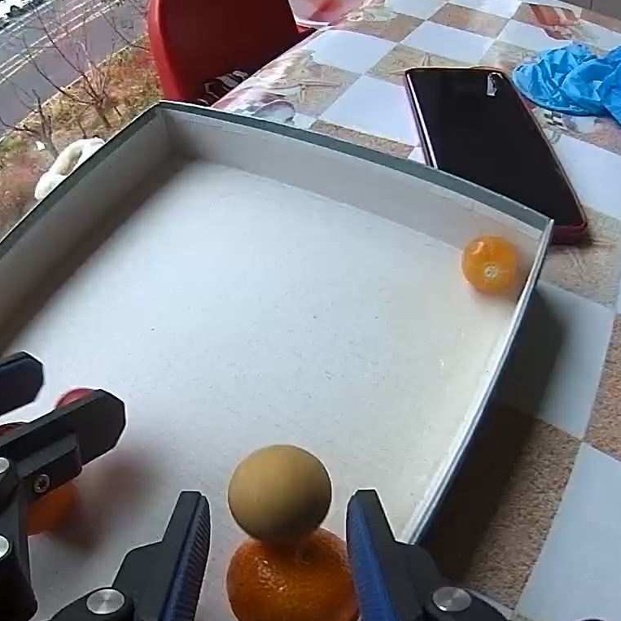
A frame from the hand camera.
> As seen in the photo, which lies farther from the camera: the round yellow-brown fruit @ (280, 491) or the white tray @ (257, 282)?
white tray
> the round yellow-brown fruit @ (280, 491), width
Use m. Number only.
0.024
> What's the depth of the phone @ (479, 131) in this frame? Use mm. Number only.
237
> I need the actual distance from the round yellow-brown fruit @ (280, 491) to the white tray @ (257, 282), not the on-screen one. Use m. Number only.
0.119
